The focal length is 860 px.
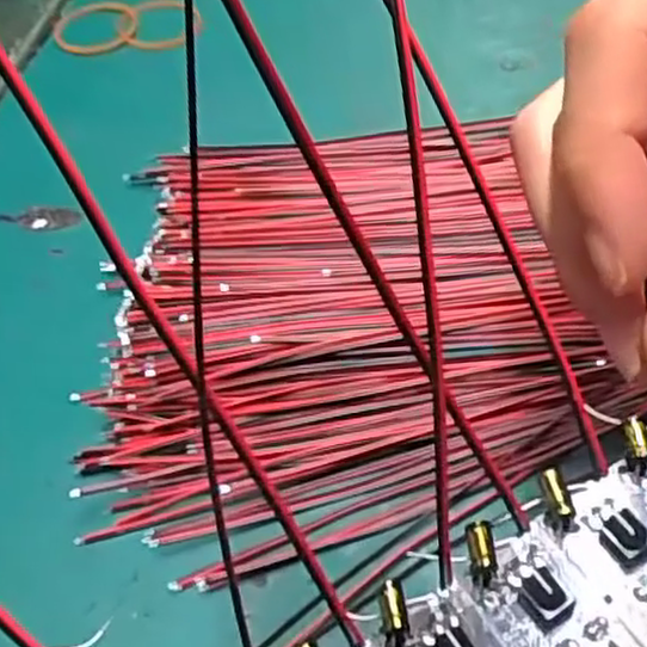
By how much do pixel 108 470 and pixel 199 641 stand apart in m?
0.049

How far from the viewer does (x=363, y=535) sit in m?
0.202

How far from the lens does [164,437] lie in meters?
0.218

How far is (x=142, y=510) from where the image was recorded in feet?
0.693

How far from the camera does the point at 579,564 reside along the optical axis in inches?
5.09

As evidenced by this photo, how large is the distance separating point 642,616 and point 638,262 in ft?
0.172

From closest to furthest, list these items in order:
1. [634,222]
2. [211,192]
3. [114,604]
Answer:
[634,222] < [114,604] < [211,192]

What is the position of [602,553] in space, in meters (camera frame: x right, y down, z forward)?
(0.043, 0.036, 0.129)

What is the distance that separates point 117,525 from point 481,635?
0.111 meters

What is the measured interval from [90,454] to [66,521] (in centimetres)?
1.7

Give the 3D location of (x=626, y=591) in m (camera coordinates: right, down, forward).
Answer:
(0.045, 0.040, 0.125)

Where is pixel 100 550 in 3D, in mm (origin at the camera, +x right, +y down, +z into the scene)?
(-52, 53, 207)

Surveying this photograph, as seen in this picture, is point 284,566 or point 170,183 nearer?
point 284,566

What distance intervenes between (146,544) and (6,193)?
0.453 ft

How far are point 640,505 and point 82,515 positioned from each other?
135 millimetres

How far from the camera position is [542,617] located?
125 mm

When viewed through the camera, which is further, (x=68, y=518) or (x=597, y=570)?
(x=68, y=518)

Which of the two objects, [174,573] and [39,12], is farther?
[39,12]

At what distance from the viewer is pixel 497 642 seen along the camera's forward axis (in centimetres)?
12.4

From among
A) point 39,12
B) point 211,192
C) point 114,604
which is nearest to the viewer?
point 114,604

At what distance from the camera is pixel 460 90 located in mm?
302

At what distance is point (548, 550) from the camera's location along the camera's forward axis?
13.1 cm

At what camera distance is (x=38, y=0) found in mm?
356
